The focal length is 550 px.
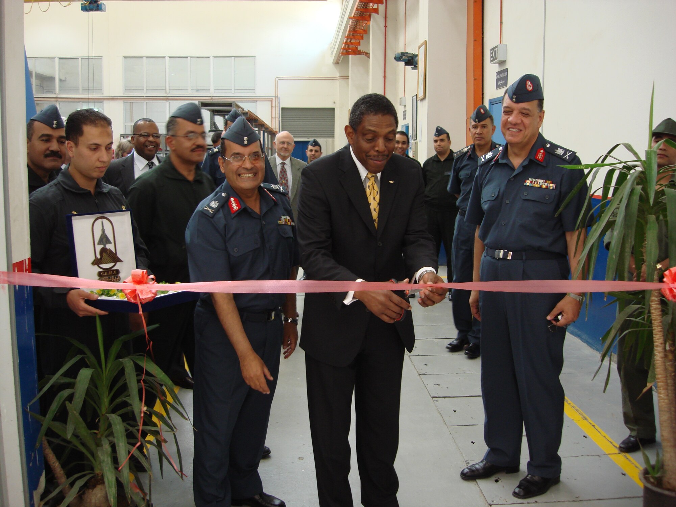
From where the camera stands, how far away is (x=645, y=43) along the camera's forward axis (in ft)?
11.2

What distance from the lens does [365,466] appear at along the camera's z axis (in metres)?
2.06

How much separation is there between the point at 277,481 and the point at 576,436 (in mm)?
1573

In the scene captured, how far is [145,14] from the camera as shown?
1528cm

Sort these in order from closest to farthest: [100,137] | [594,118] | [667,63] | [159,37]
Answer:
[100,137]
[667,63]
[594,118]
[159,37]

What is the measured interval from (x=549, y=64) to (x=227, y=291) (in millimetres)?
4022

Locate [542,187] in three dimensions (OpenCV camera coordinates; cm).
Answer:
(86, -28, 232)

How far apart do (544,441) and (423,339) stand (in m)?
2.32

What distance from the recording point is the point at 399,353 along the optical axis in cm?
202

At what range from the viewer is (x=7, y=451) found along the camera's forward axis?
5.46 ft

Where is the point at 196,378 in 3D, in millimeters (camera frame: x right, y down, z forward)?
(-550, 487, 2137)

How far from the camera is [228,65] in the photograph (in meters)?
15.4

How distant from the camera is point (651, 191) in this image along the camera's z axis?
5.66ft

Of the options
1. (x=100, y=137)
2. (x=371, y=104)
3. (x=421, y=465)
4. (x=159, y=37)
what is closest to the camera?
(x=371, y=104)

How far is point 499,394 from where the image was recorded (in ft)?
8.08

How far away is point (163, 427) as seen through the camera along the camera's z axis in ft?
10.8

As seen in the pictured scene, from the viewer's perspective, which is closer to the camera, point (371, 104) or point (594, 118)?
point (371, 104)

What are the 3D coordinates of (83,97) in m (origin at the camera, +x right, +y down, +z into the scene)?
(-7.15, -4.39, 15.40)

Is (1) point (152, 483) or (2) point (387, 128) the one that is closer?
(2) point (387, 128)

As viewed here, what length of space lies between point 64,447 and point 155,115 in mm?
14952

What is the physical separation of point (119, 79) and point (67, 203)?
15023 mm

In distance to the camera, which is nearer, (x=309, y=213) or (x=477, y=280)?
(x=309, y=213)

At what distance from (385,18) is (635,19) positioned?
8.18 meters
